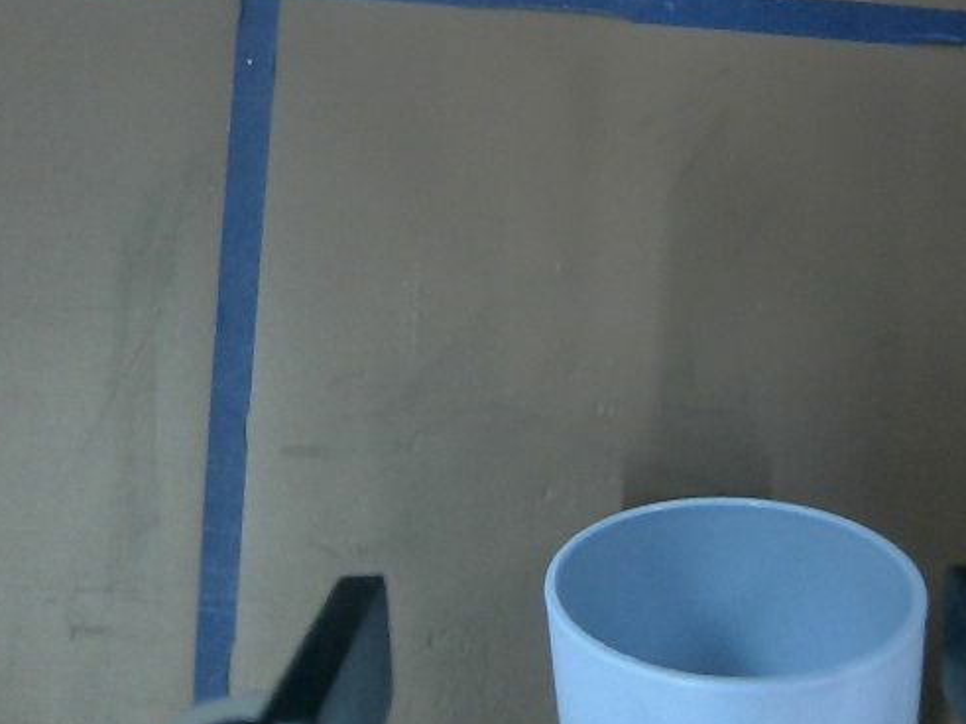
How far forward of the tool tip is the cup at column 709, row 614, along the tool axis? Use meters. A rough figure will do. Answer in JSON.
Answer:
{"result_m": 0.07}
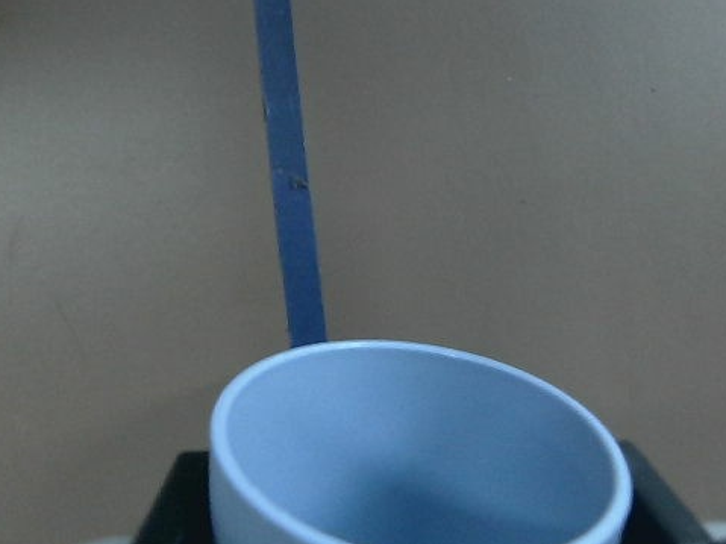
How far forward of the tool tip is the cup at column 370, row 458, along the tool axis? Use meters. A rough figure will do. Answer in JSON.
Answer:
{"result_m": 0.01}
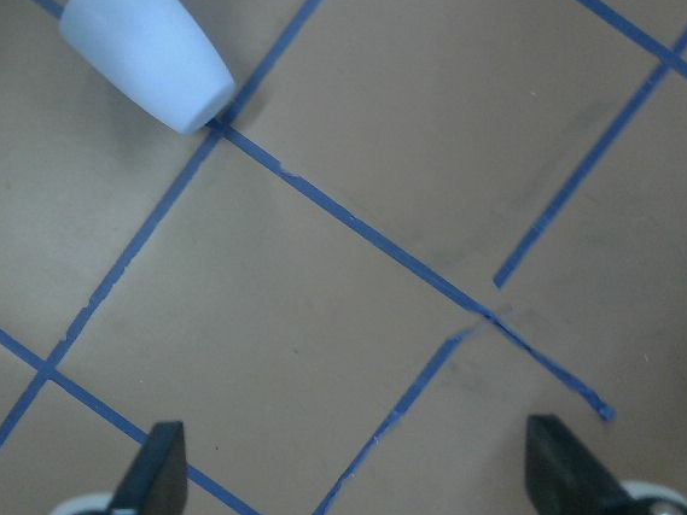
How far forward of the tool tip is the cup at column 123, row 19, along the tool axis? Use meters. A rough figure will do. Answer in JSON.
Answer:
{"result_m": 0.22}
